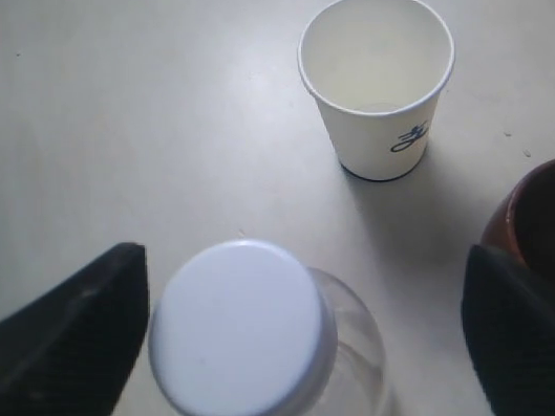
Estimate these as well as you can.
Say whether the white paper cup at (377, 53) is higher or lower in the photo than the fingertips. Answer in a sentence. In the photo, the white paper cup at (377, 53) appears higher than the fingertips.
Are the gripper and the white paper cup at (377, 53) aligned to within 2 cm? No.
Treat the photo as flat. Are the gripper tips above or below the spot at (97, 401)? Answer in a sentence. In the photo, the gripper tips are above the spot at (97, 401).
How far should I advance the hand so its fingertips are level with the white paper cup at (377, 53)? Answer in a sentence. The white paper cup at (377, 53) lies ahead of the gripper tips, along the gripper axis, by 18.7 cm.
